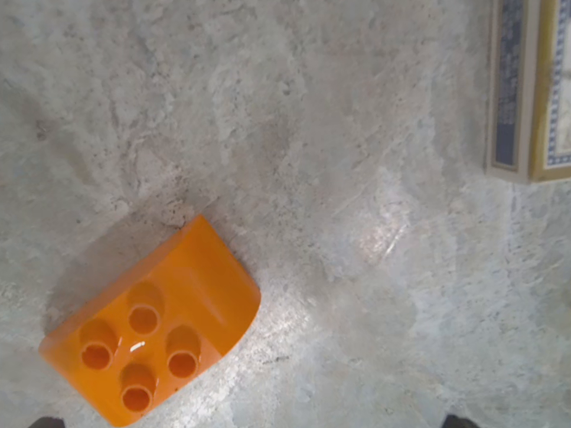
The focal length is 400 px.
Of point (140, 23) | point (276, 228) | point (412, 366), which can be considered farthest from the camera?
point (412, 366)

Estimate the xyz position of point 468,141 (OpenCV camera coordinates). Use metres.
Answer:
(0.054, -0.020, 0.125)

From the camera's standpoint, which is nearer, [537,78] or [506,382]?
[537,78]

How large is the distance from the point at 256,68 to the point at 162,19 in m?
0.028

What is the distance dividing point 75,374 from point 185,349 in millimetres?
35

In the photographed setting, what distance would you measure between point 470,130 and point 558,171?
0.080 ft

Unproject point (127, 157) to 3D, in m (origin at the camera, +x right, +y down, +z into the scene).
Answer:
(-0.046, -0.015, 0.111)

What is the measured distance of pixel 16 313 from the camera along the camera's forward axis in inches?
4.62

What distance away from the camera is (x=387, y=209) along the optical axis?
0.416ft

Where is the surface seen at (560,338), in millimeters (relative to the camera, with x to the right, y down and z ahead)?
(96, 41, 150)

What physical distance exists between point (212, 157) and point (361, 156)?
0.145 feet

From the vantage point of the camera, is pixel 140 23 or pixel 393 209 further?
pixel 393 209

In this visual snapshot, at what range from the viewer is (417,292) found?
0.137 metres

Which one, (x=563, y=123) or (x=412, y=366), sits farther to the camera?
(x=412, y=366)

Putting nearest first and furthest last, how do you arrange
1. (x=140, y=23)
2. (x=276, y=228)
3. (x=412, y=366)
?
(x=140, y=23) → (x=276, y=228) → (x=412, y=366)

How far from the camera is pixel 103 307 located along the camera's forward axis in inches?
4.12

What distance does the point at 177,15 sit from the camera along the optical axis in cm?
10.3

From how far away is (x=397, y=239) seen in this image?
0.130m

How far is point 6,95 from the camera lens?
3.97 inches

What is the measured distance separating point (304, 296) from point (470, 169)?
0.063 metres

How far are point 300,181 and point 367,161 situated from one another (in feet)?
0.068

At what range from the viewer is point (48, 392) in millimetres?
126

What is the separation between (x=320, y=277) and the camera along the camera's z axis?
13.1 centimetres
